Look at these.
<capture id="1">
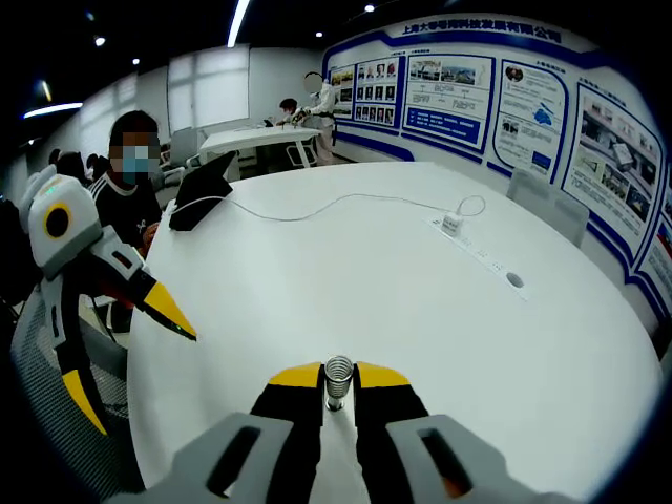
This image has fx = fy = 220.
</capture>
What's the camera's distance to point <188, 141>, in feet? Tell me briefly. 6.5 feet or so.
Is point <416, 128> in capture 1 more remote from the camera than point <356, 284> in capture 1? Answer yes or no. Yes.
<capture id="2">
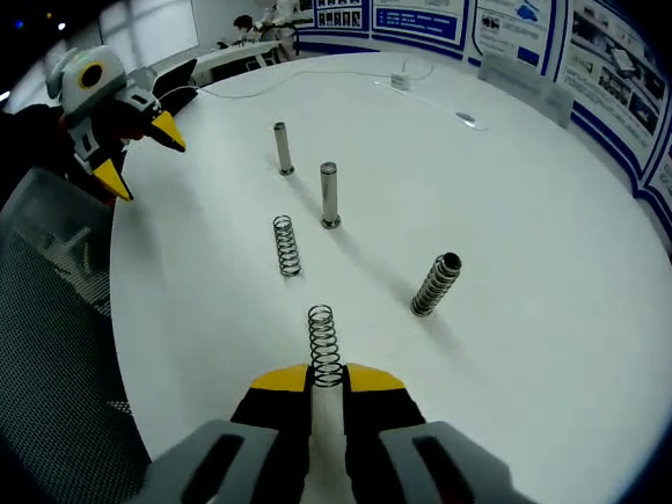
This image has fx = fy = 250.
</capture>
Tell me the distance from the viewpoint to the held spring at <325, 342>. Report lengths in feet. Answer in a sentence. I'd estimate 0.5 feet.
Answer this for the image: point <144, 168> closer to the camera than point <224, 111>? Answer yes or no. Yes.
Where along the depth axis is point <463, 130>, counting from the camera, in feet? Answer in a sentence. Point <463, 130> sits about 1.1 feet away.
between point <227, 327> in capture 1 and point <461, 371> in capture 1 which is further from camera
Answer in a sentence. My answer is point <227, 327> in capture 1.
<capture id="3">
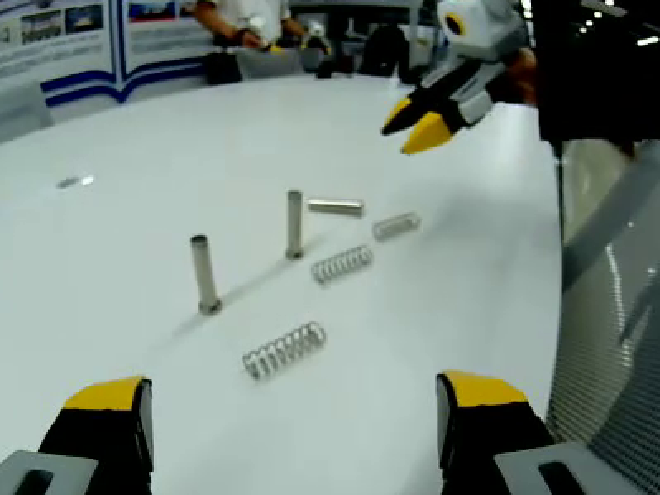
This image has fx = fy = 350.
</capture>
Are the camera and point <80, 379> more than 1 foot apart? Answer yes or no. No.
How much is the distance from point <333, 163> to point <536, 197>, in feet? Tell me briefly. approx 1.0 feet
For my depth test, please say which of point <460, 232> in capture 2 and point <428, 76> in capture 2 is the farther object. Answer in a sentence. Point <428, 76> in capture 2 is farther.
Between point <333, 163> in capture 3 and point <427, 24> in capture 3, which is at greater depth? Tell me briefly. Probably point <427, 24> in capture 3.
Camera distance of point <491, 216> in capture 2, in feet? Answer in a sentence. I'd estimate 0.7 feet.
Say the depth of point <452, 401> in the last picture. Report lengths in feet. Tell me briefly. About 0.3 feet from the camera.
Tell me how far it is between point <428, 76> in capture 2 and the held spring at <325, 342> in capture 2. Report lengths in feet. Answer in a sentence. It's about 2.5 feet.
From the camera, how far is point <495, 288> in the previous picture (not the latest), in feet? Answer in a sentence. It's about 0.6 feet away.
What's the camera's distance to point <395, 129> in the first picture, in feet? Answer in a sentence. It's roughly 8.3 feet from the lens.
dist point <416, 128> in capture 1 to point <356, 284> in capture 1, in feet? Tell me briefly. Looks like 8.8 feet.
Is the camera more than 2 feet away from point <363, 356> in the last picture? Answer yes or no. No.
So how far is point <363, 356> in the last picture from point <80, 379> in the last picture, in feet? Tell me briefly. 0.6 feet or so.
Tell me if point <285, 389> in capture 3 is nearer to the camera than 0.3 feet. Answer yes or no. No.
